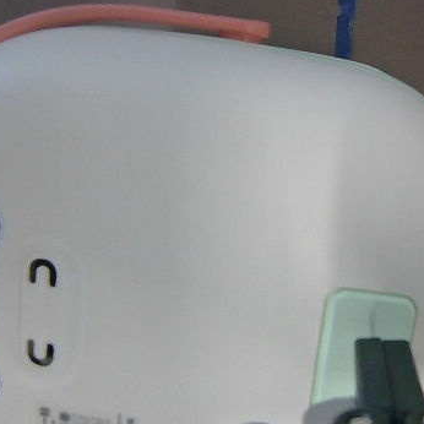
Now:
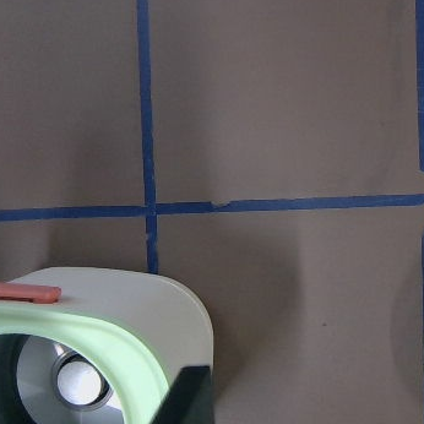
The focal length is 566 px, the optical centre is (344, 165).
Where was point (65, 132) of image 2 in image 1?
out of view
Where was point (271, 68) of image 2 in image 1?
out of view
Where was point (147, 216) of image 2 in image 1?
out of view
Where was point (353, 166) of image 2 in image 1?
out of view
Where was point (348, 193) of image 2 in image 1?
out of view
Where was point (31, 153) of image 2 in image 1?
out of view
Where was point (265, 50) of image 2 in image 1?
out of view
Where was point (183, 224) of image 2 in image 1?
out of view
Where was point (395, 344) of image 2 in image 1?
out of view
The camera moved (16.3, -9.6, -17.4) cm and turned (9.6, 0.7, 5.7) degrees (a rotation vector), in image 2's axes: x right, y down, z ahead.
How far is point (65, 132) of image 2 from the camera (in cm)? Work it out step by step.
Same point in image 1: out of view, so can't triangulate
Depth by eye ≈ 50.0 cm
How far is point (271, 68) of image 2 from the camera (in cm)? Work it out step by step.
Same point in image 1: out of view, so can't triangulate
Depth by eye ≈ 49.5 cm
